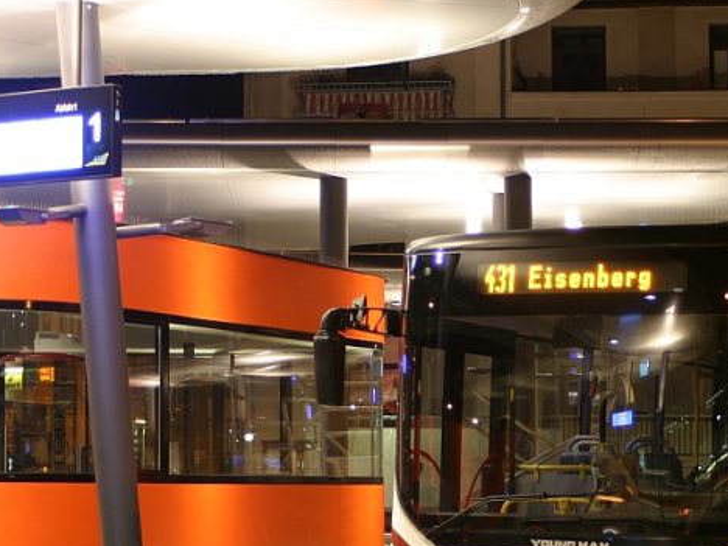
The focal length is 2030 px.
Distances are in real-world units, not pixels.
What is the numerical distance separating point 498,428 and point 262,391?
9.24 metres

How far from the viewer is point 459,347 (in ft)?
40.7

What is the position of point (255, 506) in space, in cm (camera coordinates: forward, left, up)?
(2083, 111, -241)

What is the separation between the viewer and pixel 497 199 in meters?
25.4

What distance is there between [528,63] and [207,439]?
28.9 m

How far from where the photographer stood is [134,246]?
19.5 metres

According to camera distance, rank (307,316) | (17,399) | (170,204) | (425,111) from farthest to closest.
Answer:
(425,111) > (170,204) > (307,316) > (17,399)

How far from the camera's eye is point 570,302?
1214cm

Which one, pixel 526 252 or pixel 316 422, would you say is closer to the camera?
pixel 526 252

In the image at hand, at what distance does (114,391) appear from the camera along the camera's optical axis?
52.4 feet

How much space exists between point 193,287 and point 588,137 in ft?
19.0

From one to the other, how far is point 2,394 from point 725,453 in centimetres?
870

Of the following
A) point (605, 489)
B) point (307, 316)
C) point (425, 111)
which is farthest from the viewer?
point (425, 111)

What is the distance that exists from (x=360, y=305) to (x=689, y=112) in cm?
3530

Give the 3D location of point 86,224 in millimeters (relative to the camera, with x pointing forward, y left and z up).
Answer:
(15761, 2159, 375)

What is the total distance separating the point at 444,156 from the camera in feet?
77.9

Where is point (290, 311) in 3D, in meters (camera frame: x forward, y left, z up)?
(21.63, 0.79, -0.42)

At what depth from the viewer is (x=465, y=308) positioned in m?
12.4

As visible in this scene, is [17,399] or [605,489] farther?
[17,399]

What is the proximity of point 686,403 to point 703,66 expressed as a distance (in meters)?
37.0

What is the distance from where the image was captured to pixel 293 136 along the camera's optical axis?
923 inches

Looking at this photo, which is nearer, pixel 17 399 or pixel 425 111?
pixel 17 399

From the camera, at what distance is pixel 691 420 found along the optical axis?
38.1ft
